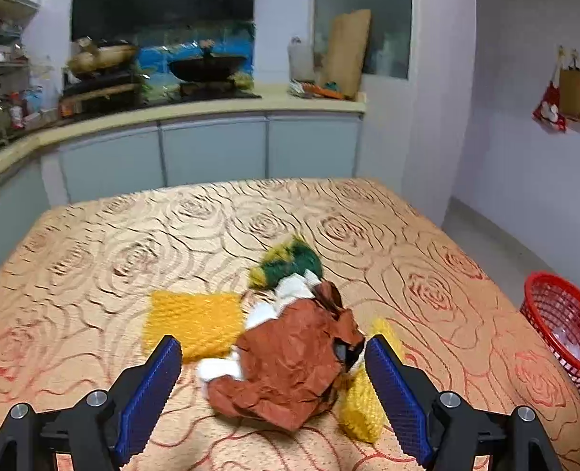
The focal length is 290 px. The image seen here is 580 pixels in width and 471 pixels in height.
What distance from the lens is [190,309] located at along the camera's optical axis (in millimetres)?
222

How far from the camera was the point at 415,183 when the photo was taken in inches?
39.38

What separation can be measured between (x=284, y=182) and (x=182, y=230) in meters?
0.219

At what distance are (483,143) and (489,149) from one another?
76 mm

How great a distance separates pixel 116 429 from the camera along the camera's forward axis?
0.053 meters

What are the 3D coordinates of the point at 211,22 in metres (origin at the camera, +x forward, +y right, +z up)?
(1.146, -0.358, 1.071)

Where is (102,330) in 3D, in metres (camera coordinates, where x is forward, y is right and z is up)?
(0.215, -0.167, -0.082)

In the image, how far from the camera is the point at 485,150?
6.159ft

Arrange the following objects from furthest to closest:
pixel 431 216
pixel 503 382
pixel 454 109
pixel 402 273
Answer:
pixel 431 216, pixel 454 109, pixel 402 273, pixel 503 382

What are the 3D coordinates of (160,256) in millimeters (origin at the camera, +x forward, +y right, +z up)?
(315, -148, -22)

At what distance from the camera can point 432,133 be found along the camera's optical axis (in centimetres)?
91.1

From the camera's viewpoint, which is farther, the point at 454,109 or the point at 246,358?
the point at 454,109

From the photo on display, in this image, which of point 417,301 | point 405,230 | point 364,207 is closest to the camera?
point 417,301

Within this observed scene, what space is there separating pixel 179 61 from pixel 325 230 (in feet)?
3.155

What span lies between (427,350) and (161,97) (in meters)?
1.259

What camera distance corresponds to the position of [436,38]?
0.728 m

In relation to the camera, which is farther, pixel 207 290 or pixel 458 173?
pixel 458 173

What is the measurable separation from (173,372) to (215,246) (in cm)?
25.0

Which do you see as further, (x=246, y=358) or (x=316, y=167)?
(x=316, y=167)

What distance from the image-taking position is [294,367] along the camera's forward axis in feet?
0.476

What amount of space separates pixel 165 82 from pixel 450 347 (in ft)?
4.990

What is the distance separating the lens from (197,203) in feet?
1.436

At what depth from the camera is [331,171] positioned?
117.2cm
